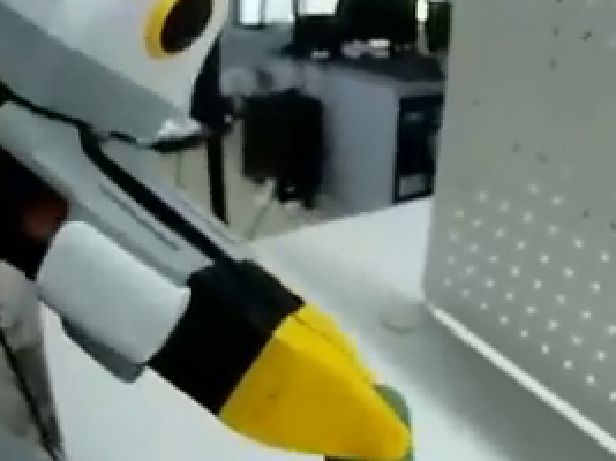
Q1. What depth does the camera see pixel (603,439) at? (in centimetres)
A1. 33.0 cm

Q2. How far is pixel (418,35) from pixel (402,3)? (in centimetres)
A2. 23.7 cm

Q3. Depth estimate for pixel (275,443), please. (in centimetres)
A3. 10.9 cm

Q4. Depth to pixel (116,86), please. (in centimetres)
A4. 12.6 cm

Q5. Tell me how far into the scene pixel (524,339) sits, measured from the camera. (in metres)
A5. 0.398 m

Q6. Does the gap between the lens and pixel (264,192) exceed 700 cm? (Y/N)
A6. N

